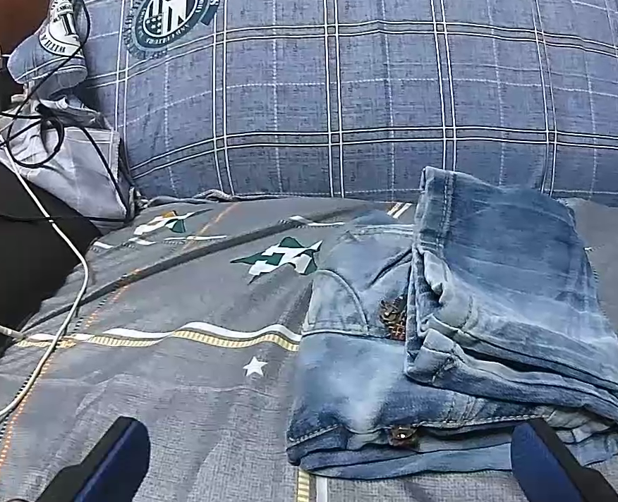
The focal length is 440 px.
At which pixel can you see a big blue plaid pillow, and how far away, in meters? (405, 62), 0.523 meters
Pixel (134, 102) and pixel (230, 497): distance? 0.533 meters
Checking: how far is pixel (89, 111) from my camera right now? 0.507 meters
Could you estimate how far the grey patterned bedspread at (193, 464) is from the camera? 0.218 meters
